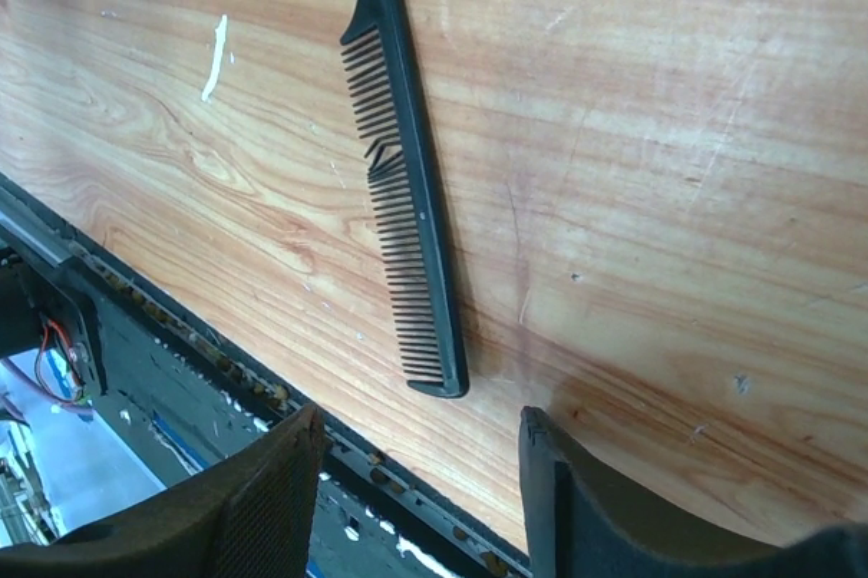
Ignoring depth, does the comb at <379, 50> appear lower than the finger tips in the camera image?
no
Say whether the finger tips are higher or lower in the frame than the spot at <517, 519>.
higher
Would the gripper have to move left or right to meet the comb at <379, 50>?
left
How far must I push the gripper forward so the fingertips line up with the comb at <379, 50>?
6.6 centimetres
